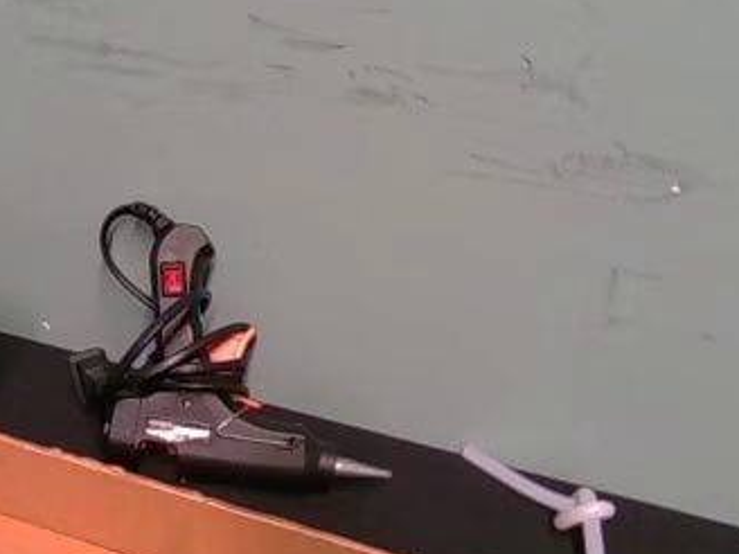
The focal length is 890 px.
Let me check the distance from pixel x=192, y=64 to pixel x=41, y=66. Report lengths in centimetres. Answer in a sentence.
The estimated distance from pixel x=41, y=66 to pixel x=192, y=64 is 7.1 cm.
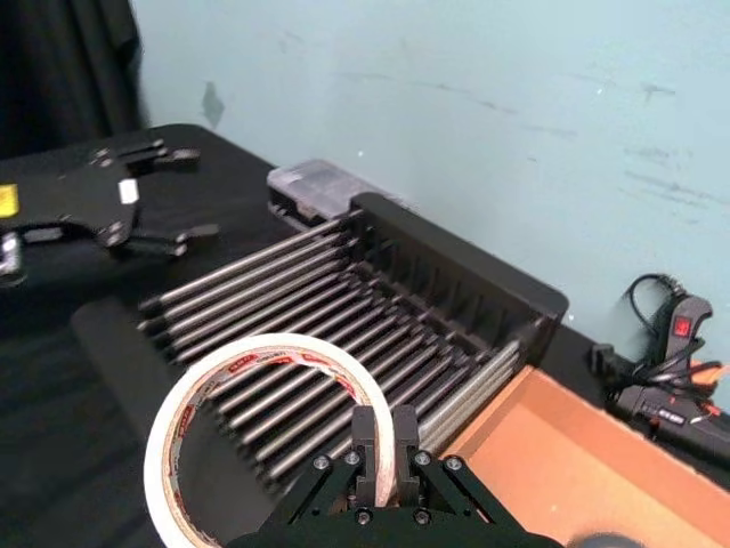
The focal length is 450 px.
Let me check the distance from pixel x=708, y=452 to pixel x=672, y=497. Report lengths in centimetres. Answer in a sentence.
The estimated distance from pixel x=672, y=497 to pixel x=708, y=452 is 5.7 cm.
